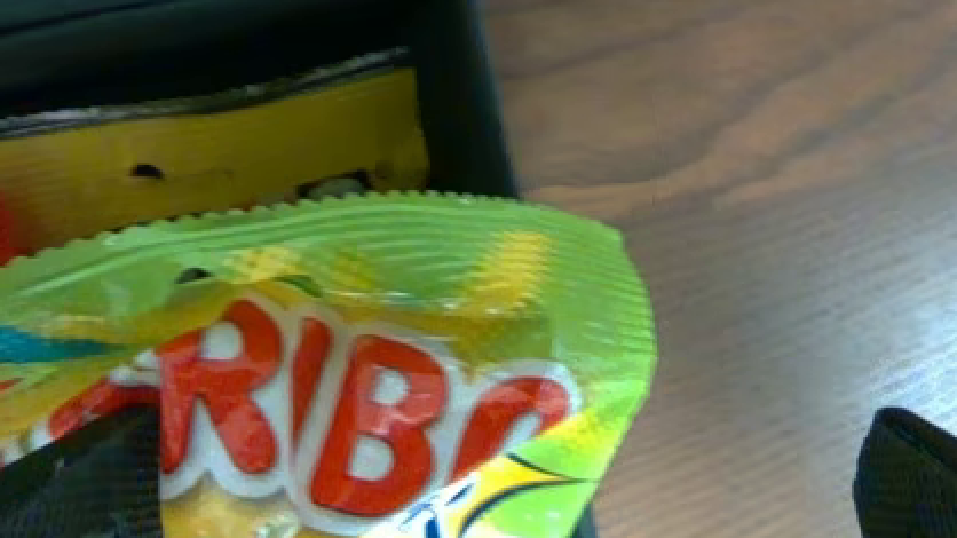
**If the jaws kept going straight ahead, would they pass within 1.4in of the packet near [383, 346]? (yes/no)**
Yes

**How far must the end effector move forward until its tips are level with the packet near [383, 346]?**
About 0.9cm

